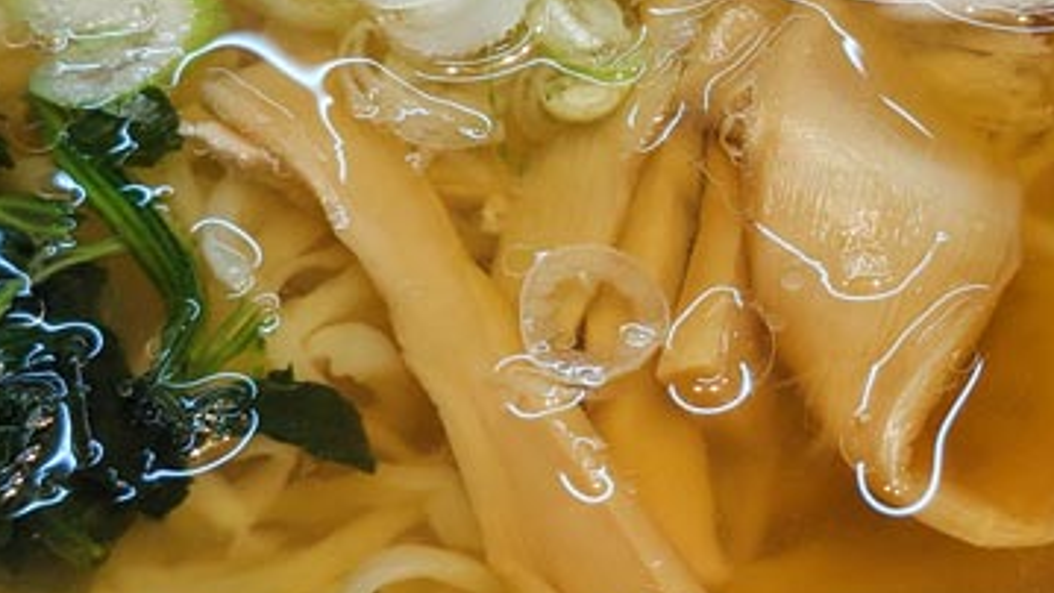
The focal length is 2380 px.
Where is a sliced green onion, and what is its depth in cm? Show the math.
Pixel: (107, 24)
Edge pixels: (7, 10), (218, 30)
Size in pixels = sqrt((218 - 7)^2 + (30 - 10)^2) = 212 px
Physical size: about 1.8 cm
Distance from the camera = focal length * physical size / size in pixels = 2380 * 1.8 / 212 = 20.2 cm
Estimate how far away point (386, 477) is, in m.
0.19
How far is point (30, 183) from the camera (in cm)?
19.7
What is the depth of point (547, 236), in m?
0.19
